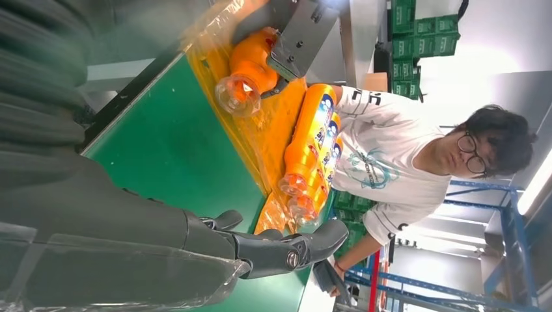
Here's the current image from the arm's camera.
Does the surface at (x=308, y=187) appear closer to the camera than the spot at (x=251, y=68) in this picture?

nope

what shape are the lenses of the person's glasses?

roughly round

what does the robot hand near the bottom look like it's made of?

it seems to be made of dark grey plastic or metal.

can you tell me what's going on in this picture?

a sideways view shows a dark robot arm and hand over a green work surface with some orange containers on it, while a person in glasses and a white shirt stands on the other side in what looks like a warehouse or workshop.

